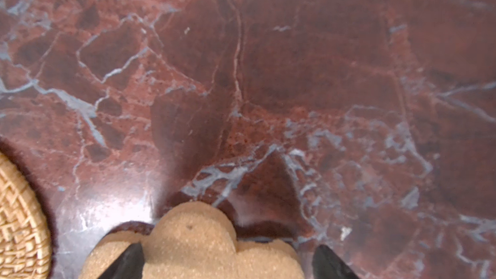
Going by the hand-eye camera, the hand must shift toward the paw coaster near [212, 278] down.
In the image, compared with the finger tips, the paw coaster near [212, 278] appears lower.
